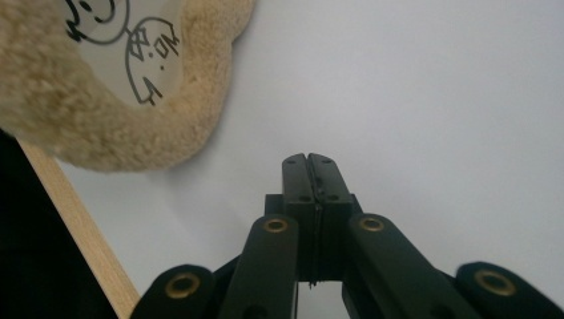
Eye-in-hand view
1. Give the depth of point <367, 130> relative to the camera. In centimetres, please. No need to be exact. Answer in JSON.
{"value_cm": 18}
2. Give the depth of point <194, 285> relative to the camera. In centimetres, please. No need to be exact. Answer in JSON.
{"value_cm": 6}
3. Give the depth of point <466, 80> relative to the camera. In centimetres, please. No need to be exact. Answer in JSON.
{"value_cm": 20}
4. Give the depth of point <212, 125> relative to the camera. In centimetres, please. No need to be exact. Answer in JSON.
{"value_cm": 17}
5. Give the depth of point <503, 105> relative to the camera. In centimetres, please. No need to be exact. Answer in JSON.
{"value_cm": 19}
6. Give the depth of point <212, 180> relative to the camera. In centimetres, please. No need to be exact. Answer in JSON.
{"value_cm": 16}
